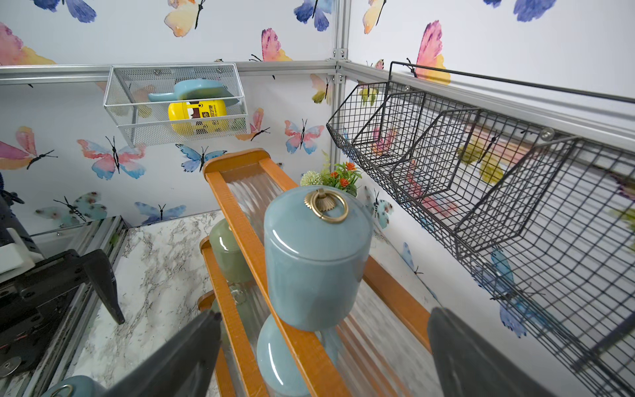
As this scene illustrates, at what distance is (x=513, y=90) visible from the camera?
0.301m

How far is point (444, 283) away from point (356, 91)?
1.705ft

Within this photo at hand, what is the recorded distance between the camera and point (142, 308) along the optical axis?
473 mm

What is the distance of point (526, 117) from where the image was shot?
0.270 m

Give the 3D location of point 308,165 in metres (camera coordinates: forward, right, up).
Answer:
(0.849, -0.040, 0.112)

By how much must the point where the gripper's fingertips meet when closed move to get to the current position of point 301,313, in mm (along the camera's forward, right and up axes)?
(55, -12, -22)

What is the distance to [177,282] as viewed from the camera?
1.710 ft

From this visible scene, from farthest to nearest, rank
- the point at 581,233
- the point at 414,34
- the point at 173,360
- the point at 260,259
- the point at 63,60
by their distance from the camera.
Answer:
the point at 63,60, the point at 414,34, the point at 581,233, the point at 260,259, the point at 173,360

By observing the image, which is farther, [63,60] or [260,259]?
[63,60]

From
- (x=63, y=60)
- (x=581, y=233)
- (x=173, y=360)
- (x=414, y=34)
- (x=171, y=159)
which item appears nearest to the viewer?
(x=173, y=360)

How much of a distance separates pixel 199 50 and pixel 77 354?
25.68 inches

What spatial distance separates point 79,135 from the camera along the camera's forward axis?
1.836 ft

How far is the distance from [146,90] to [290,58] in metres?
0.381

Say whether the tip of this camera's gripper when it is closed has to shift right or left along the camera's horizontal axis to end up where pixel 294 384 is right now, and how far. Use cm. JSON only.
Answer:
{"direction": "left", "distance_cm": 2.1}

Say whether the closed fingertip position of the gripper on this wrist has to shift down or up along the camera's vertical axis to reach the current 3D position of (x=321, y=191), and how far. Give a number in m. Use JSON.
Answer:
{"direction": "up", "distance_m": 0.054}

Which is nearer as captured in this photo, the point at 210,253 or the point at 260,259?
the point at 260,259

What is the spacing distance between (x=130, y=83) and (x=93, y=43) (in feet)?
0.336

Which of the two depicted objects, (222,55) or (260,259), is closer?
(260,259)

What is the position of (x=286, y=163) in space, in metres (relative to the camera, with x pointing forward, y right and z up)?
(0.815, -0.119, 0.114)

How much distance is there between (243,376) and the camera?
0.255 metres

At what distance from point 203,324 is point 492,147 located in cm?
41.3

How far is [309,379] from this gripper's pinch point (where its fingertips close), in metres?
0.076

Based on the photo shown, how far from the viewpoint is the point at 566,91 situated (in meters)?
0.254

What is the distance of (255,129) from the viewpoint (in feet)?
2.358

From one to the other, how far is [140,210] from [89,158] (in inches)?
7.15

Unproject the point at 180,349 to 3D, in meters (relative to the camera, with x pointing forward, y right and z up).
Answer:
(0.071, -0.045, -0.046)

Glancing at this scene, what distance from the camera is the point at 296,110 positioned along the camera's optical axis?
28.95 inches
